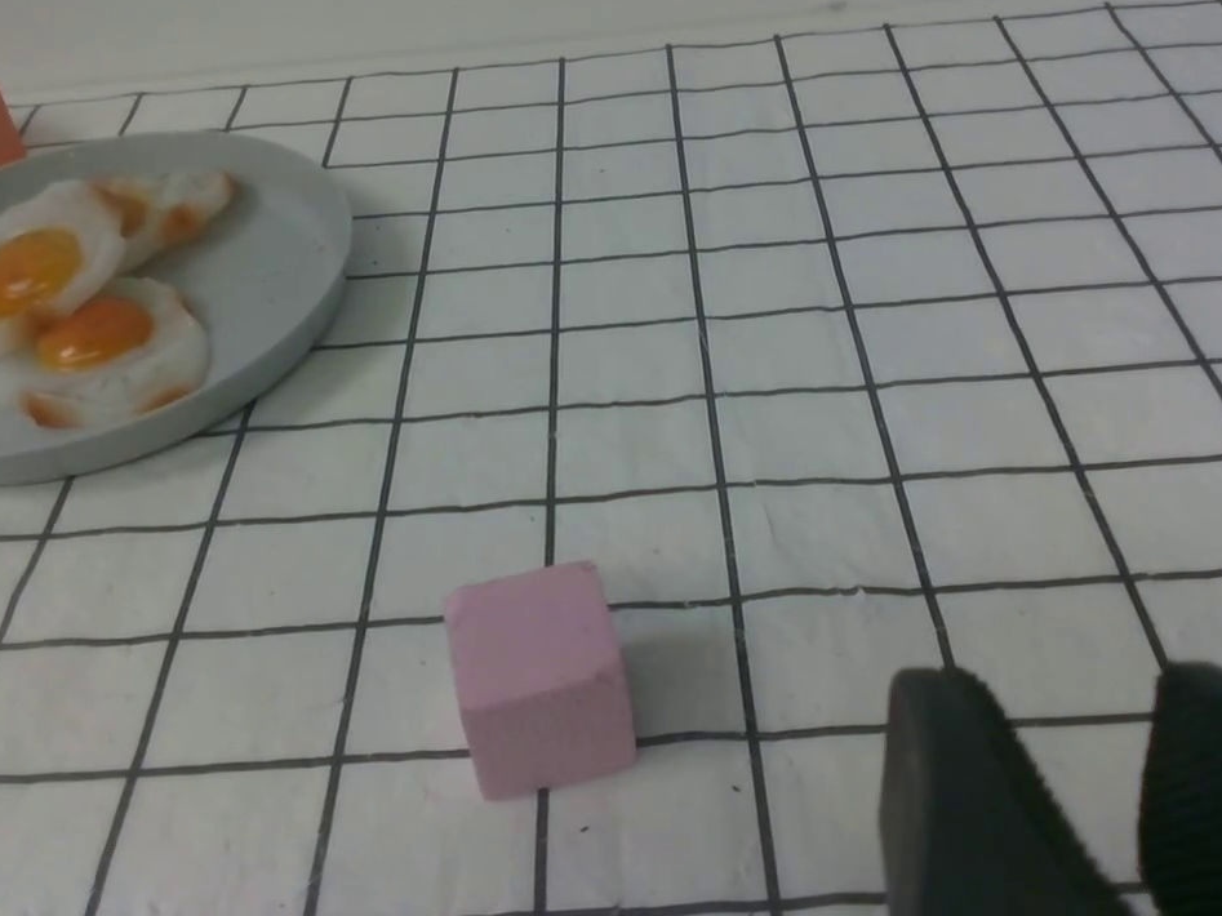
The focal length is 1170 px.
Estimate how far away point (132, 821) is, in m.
0.266
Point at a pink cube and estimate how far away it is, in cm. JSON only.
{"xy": [527, 623], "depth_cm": 24.9}
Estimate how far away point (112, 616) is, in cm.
31.1
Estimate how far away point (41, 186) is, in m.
0.461
